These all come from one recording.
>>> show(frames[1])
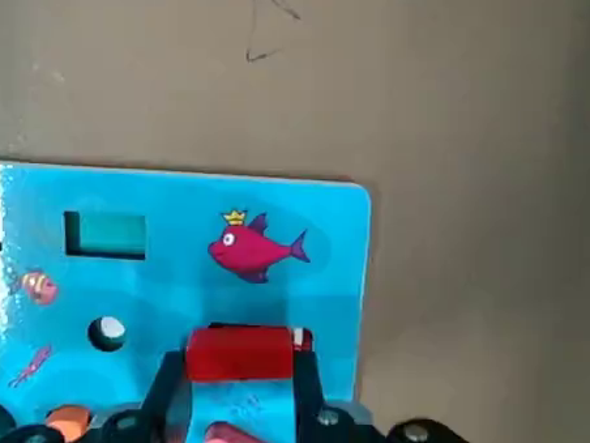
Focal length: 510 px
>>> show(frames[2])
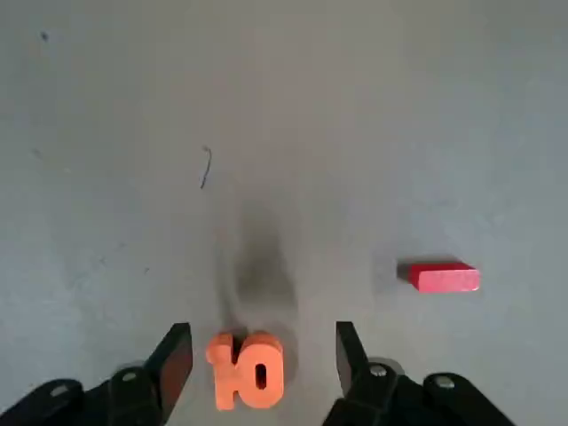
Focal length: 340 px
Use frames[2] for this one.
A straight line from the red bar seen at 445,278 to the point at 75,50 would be 215 millimetres long.
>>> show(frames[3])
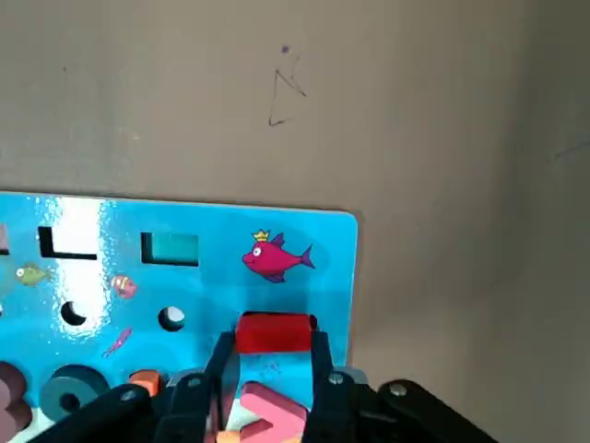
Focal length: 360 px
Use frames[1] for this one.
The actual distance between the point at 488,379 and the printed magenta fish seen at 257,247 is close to 91 millimetres.
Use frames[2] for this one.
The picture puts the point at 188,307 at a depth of 184 millimetres.
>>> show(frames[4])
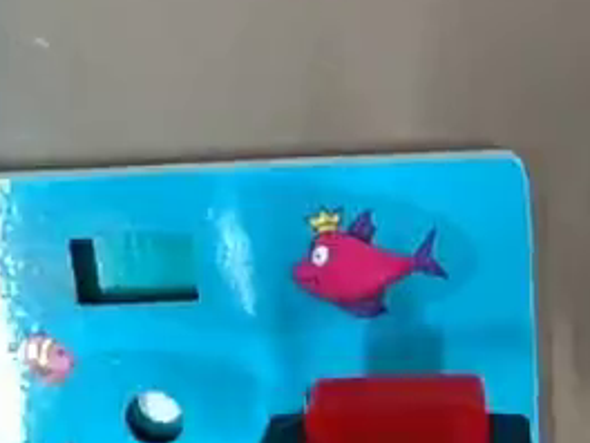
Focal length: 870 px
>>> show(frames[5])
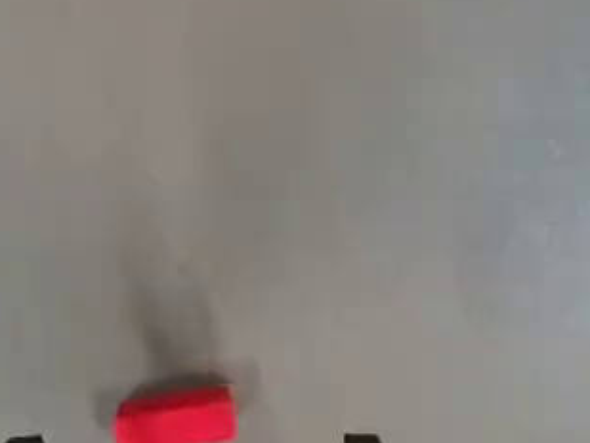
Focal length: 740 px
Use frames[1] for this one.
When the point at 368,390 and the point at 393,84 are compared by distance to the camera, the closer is the point at 393,84.
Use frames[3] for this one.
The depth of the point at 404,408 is 93 millimetres.
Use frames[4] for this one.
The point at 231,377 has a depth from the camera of 189 millimetres.
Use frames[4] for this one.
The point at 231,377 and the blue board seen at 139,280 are 28 millimetres apart.
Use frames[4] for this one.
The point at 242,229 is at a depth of 180 millimetres.
